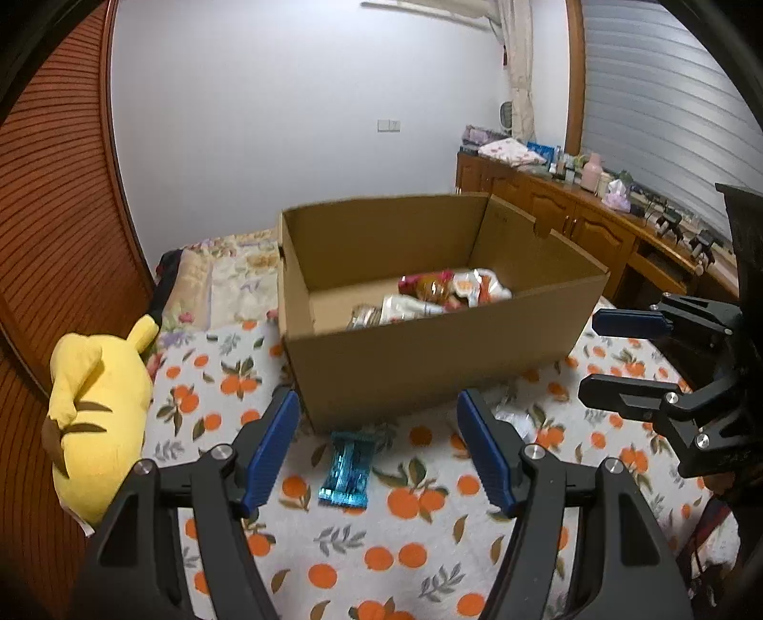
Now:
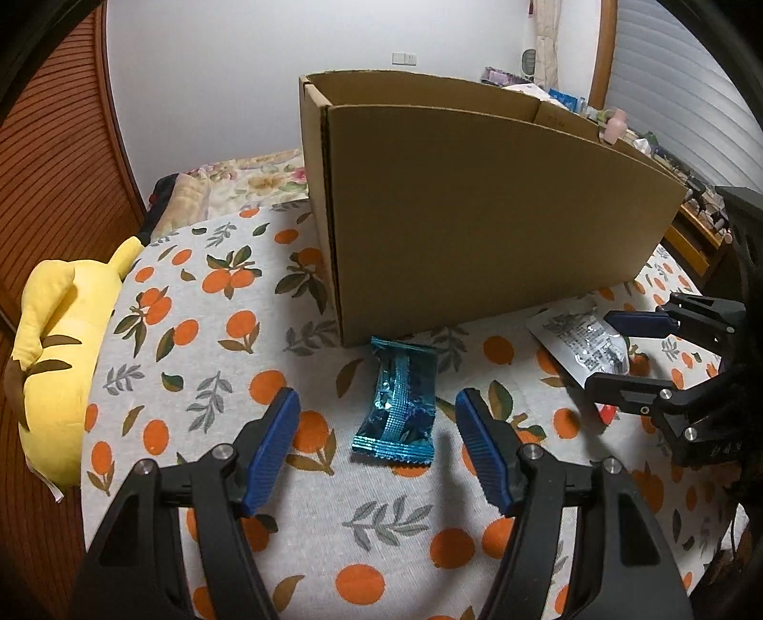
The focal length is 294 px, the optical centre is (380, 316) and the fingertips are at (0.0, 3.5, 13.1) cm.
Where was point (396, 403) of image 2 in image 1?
[342, 472]
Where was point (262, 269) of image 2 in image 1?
[262, 377]
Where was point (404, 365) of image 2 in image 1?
[350, 450]
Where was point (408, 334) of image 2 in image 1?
[359, 426]
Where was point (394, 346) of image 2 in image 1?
[345, 437]
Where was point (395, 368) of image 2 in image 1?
[344, 451]
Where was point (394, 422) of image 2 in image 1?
[341, 482]
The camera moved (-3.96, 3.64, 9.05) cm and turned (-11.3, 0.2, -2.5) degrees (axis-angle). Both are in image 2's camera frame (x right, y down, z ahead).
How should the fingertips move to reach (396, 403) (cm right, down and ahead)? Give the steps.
Same point in image 1: (342, 472)
Lens distortion: too large to triangulate
Estimated depth ≈ 12.3 cm
Right of the camera ≈ 0.7 cm
Down from the camera ≈ 3.8 cm
Offset = (right, down, depth) - fingertips = (0.7, 3.8, 12.3) - (0.0, 3.5, 13.1) = (0.7, 0.3, -0.8) cm
Between the fingers? yes
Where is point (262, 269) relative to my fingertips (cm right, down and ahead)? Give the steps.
Same point in image 1: (262, 377)
Lens distortion: too large to triangulate
Estimated depth ≈ 20.1 cm
Right of the camera ≈ -8.6 cm
Down from the camera ≈ -3.5 cm
Offset = (right, down, depth) - fingertips = (-8.6, -3.5, 20.1) - (0.0, 3.5, 13.1) = (-8.6, -7.0, 7.0) cm
Between the fingers? no
